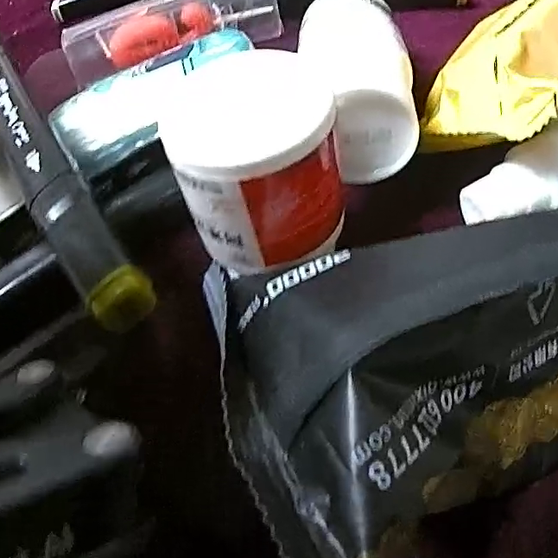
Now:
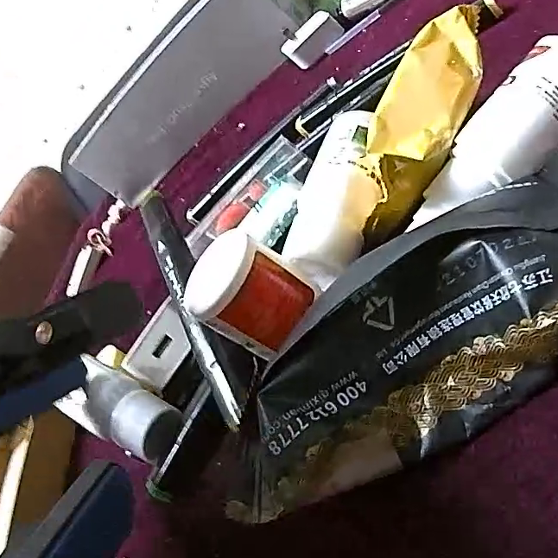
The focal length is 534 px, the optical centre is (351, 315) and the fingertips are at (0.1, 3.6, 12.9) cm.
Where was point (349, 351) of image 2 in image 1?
[494, 340]
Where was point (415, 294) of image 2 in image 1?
out of view
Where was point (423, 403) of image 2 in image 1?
[515, 425]
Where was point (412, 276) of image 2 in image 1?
out of view
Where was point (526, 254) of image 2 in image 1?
out of view
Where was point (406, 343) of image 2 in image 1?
[538, 346]
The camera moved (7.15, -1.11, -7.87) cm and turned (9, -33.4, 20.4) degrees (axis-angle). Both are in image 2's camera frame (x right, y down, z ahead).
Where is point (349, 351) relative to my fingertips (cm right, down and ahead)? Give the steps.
Same point in image 1: (494, 340)
Lens distortion: small
Corrected for the turn = (494, 340) rotated by (-9, 33.4, -20.4) degrees = (969, 306)
Shift in x = 969 - 349 = 620 px
Pixels from centre = 969 - 351 = 618 px
Depth = (focal length · move right - pixels from centre · move ahead) / shift = (534 · 7.15 - 618 · (-7.87)) / 620 = (3818.1 - (-4863.66)) / 620 = 8681.76 / 620 = 14.0 cm
Right of the camera = (x - centre x) · depth / focal length = (349 - 351) · 14.0 / 534 = -0.1 cm
Down from the camera = (y - centre y) · depth / focal length = (351 - 315) · 14.0 / 534 = 0.9 cm
Offset = (right, down, depth) - fingertips = (-0.1, 0.9, 14.0) - (0.1, 3.6, 12.9) = (-0.2, -2.7, 1.1) cm
Between the fingers? no
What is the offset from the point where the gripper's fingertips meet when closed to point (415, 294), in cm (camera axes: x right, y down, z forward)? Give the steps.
Same point in image 1: out of view, so can't triangulate
Depth by eye ≈ 13.3 cm
Right of the camera = (x - centre x) · depth / focal length = (415 - 351) · 13.3 / 534 = 1.6 cm
Down from the camera = (y - centre y) · depth / focal length = (294 - 315) · 13.3 / 534 = -0.5 cm
Offset = (right, down, depth) - fingertips = (1.6, -0.5, 13.3) - (0.1, 3.6, 12.9) = (1.5, -4.1, 0.4) cm
Between the fingers? no
